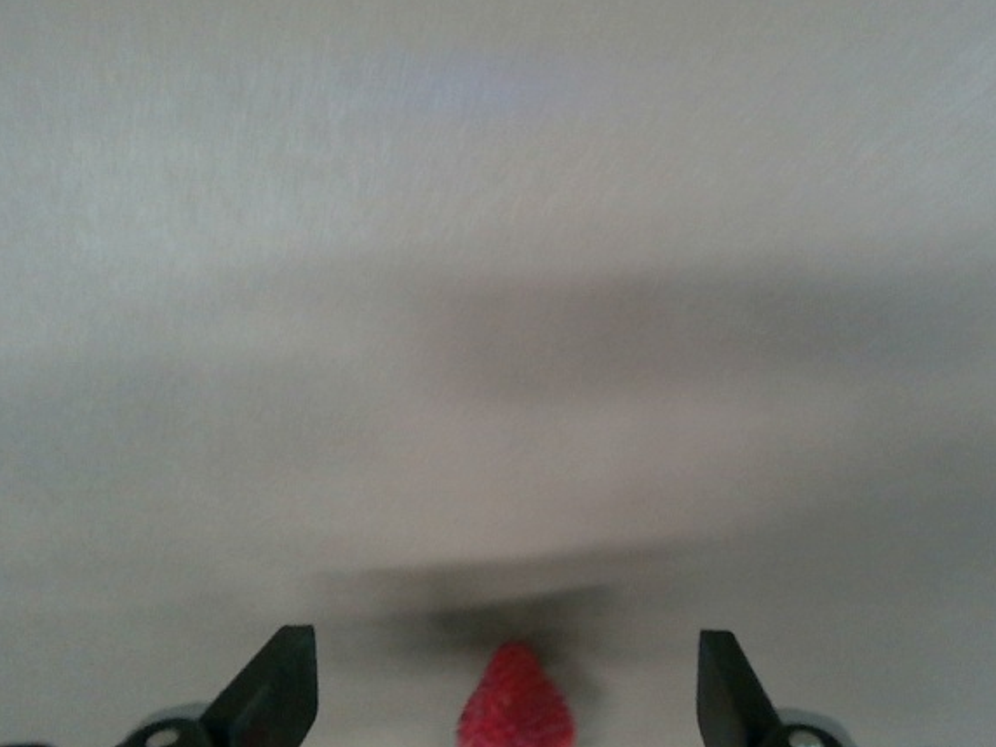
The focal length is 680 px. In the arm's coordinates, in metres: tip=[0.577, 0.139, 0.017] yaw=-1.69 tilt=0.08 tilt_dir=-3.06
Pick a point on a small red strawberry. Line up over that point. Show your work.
Small red strawberry: pixel (516, 723)
Spot straight below the gripper: (516, 599)
Error right in the image ≈ 0.000 m
Error up in the image ≈ -0.023 m
Image right, in the arm's axes = (cos(yaw), sin(yaw)) = (cos(-1.69), sin(-1.69)) = (-0.119, -0.993)
Image up, in the arm's axes = (-sin(yaw), cos(yaw)) = (0.993, -0.119)
Move = error right × image right + error up × image up = 0.000 × (-0.119, -0.993) + (-0.023) × (0.993, -0.119) = (-0.023, 0.003) m
Goal = tip + move = (0.577, 0.139) + (-0.023, 0.003) = (0.554, 0.142) m
Distance to move = √((-0.023)² + 0.003²) = 0.023 m
Lined up to begin with (within 0.02 m)? 0.023 ≥ 0.02, so no
